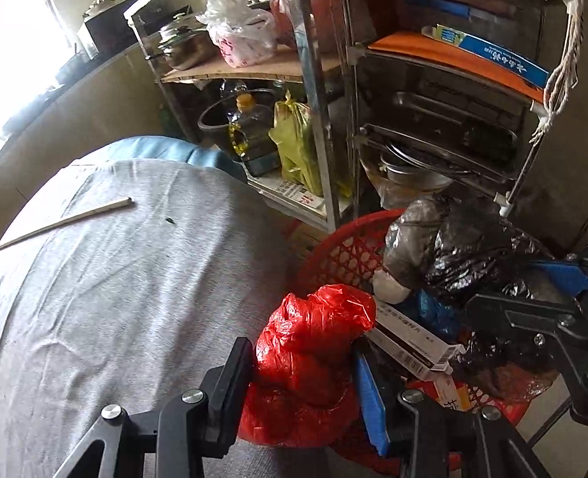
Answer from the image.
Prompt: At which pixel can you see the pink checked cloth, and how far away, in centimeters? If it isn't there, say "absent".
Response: absent

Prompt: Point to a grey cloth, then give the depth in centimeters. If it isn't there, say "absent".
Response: column 118, row 302, 19.8 cm

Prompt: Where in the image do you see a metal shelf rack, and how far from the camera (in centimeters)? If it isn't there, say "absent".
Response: column 434, row 113, 51.3 cm

